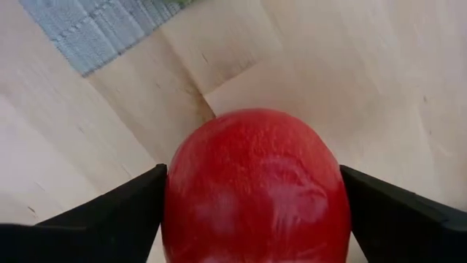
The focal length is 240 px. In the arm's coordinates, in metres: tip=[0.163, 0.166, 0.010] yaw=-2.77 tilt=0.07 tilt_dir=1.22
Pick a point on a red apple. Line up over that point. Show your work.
Red apple: at (255, 185)
Spot straight below the gripper: (255, 173)
Gap right in the picture ≈ -0.002 m
Gap up in the picture ≈ 0.017 m (measured in the arm's xy plane; from this camera angle, the point appears below the landing spot)
Picture right, in the arm's axes = (cos(yaw), sin(yaw)) = (cos(-2.77), sin(-2.77)) = (-0.932, -0.363)
Picture up, in the arm's axes = (-sin(yaw), cos(yaw)) = (0.363, -0.932)
Move = gap right · picture right + gap up · picture up = -0.002 · (-0.932, -0.363) + 0.017 · (0.363, -0.932) = (0.008, -0.015) m
Target = tip + move = (0.163, 0.166) + (0.008, -0.015) = (0.171, 0.151) m
Distance to move = √(0.008² + (-0.015)²) = 0.017 m
Already lined up (within 0.02 m)? 0.017 < 0.02, so yes
